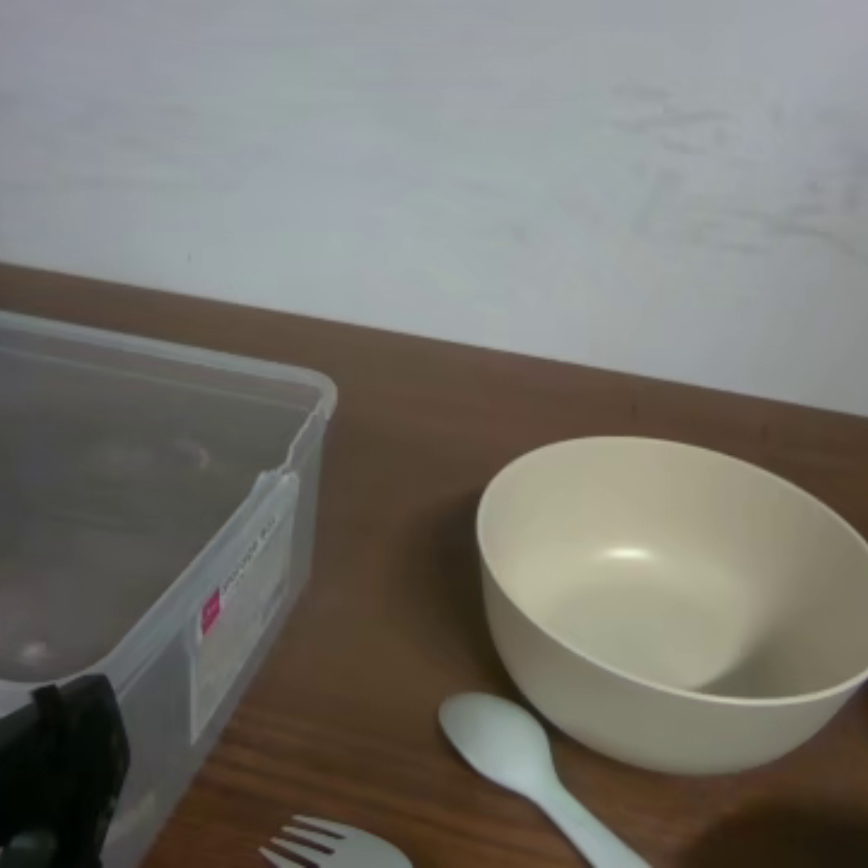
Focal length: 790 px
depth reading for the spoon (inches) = 11.5
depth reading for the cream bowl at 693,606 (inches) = 14.9
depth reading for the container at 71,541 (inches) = 14.4
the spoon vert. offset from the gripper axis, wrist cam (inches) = down: 6.1
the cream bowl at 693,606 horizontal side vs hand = right
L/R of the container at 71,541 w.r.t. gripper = left
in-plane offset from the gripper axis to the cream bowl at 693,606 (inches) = right: 3.6, down: 6.4
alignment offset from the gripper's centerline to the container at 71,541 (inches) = left: 8.0, down: 5.0
